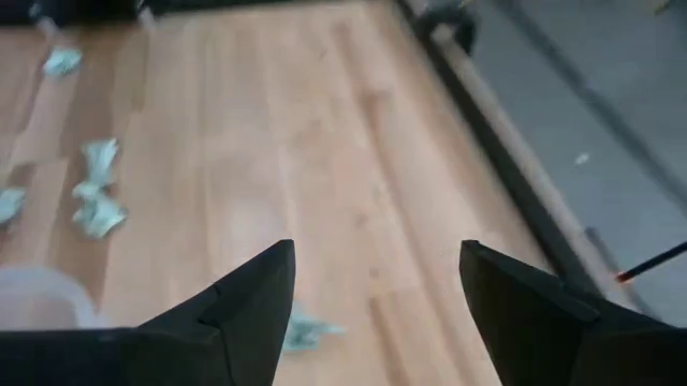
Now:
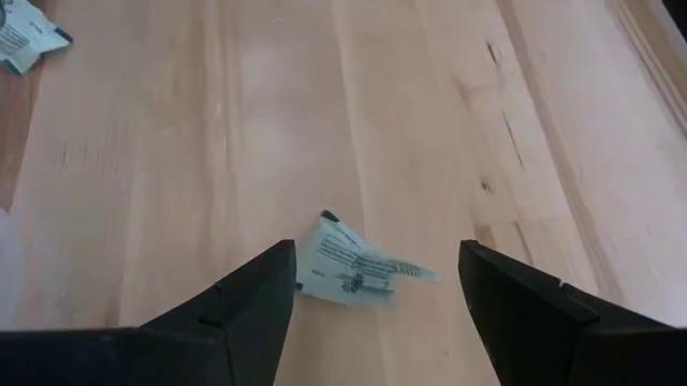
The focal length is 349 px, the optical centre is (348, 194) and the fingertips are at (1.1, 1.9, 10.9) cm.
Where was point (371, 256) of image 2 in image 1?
[306, 322]
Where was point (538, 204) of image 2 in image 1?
[404, 280]
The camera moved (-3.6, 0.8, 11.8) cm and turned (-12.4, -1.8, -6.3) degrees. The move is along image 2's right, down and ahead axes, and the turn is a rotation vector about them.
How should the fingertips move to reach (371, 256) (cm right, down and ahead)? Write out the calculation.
Match in image 1: (306, 322)
Lens distortion: small
With the camera's turn undone = (306, 322) rotated by (12.4, 1.8, 6.3) degrees = (310, 237)
Disparity in x = 310 − 371 = -61 px
Pixels from centre = 310 − 348 = -38 px
Depth = (focal length × move right − pixels from centre × move ahead) / disparity = (349 × (-3.6) − (-38) × 11.8) / (-61) = (-1256.4 − (-448.4)) / (-61) = -808 / (-61) = 13.2 cm
Right of the camera = (x − centre x) × depth / focal length = (371 − 348) × 13.2 / 349 = 0.9 cm
Down from the camera = (y − centre y) × depth / focal length = (256 − 194) × 13.2 / 349 = 2.3 cm
Offset = (right, down, depth) − fingertips = (0.9, 2.3, 13.2) − (1.1, 1.9, 10.9) = (-0.2, 0.4, 2.3) cm
Would the fingertips close on that exact spot? no
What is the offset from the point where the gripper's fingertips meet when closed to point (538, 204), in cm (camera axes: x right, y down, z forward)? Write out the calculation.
Match in image 1: (404, 280)
Lens distortion: small
With the camera's turn undone = (404, 280) rotated by (12.4, 1.8, 6.3) degrees = (408, 209)
Disparity in x = 408 − 538 = -130 px
Pixels from centre = 408 − 348 = 60 px
Depth = (focal length × move right − pixels from centre × move ahead) / disparity = (349 × (-3.6) − 60 × 11.8) / (-130) = (-1256.4 − 708) / (-130) = -1964.4 / (-130) = 15.1 cm
Right of the camera = (x − centre x) × depth / focal length = (538 − 348) × 15.1 / 349 = 8.2 cm
Down from the camera = (y − centre y) × depth / focal length = (204 − 194) × 15.1 / 349 = 0.4 cm
Offset = (right, down, depth) − fingertips = (8.2, 0.4, 15.1) − (1.1, 1.9, 10.9) = (7.1, -1.5, 4.2) cm
Would the fingertips close on that exact spot? no
